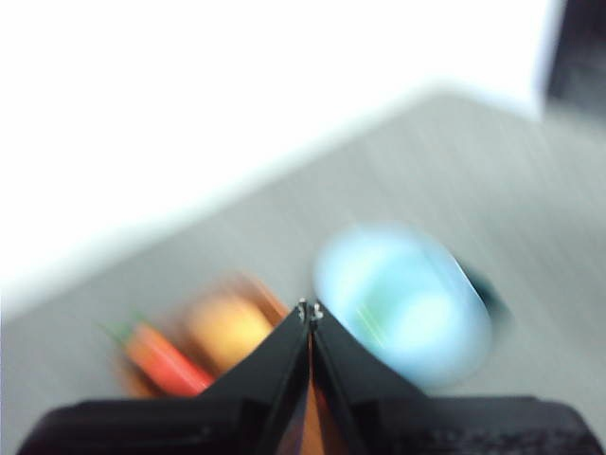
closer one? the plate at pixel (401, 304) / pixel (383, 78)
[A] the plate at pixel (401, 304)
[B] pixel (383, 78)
A
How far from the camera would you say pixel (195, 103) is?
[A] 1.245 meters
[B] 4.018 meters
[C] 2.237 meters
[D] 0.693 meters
D
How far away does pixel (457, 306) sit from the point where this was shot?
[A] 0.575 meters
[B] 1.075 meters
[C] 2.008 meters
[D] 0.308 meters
A
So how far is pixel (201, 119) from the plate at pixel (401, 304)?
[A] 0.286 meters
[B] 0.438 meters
B
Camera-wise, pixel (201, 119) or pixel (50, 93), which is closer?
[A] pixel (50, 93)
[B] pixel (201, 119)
A
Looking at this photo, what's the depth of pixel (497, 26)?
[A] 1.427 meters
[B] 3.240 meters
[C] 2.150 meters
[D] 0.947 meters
D
